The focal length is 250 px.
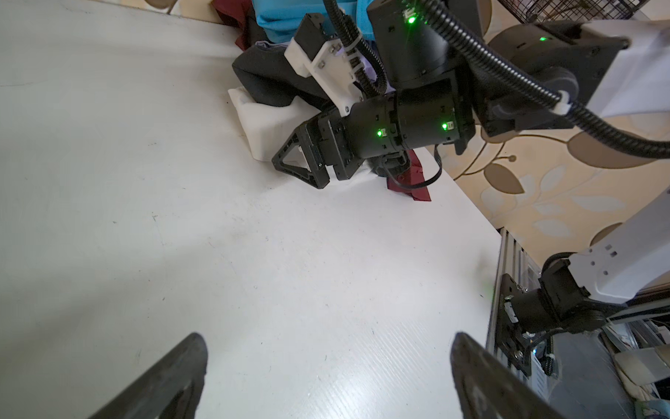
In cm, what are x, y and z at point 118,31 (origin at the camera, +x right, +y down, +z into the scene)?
(-29.1, -22.4, 32.3)

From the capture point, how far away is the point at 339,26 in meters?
0.21

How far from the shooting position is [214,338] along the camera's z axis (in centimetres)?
20.7

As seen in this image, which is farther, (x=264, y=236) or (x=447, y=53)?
(x=264, y=236)

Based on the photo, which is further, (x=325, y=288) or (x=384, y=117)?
(x=325, y=288)

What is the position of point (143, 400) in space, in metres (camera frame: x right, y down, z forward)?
(-0.049, 0.045, 0.063)

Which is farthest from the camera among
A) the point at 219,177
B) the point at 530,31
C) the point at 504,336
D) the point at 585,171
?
the point at 585,171

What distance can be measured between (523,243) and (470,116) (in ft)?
2.17

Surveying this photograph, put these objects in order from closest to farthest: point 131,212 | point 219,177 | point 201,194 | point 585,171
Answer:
point 131,212, point 201,194, point 219,177, point 585,171

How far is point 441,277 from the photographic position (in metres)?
0.42

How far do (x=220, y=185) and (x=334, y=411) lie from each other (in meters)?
0.24

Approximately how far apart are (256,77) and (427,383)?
0.44 m

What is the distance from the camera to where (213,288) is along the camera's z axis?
22.6cm

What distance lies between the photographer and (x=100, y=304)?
7.07 inches

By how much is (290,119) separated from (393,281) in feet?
0.87

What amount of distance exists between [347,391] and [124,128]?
34.2 cm

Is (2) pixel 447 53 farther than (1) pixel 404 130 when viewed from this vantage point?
No

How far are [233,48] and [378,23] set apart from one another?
0.37 meters

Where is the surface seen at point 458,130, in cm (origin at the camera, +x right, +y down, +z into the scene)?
(10.8, -6.5, 21.7)

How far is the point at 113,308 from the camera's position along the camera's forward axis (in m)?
0.18

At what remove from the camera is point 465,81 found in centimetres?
20.4

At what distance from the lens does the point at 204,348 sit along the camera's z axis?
9.3 centimetres

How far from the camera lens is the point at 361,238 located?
36.7 centimetres
